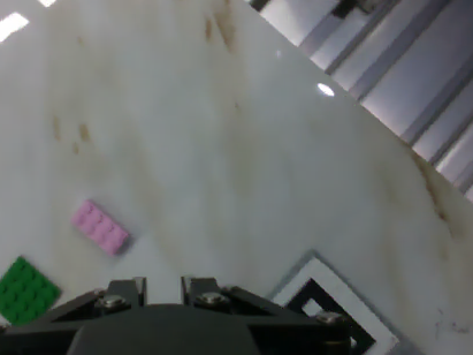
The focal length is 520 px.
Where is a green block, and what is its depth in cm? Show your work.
Location: (23, 295)
Edge pixels: (5, 317), (40, 274)
Span in the image = √((40 - 5)² + (317 - 274)²) = 55 px
Actual span ≈ 3.1 cm
Depth = focal length × actual span / span in the image = 520 × 3.1 / 55 = 29.3 cm
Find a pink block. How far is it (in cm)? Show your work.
Location: (90, 220)
Edge pixels: (78, 210), (121, 245)
Span in the image = √((121 - 78)² + (245 - 210)²) = 55 px
Actual span ≈ 3.2 cm
Depth = focal length × actual span / span in the image = 520 × 3.2 / 55 = 30.3 cm
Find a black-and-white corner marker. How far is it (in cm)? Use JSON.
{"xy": [312, 292], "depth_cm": 30.0}
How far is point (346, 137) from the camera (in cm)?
31.0
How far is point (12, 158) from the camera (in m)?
0.31
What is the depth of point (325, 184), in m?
0.31
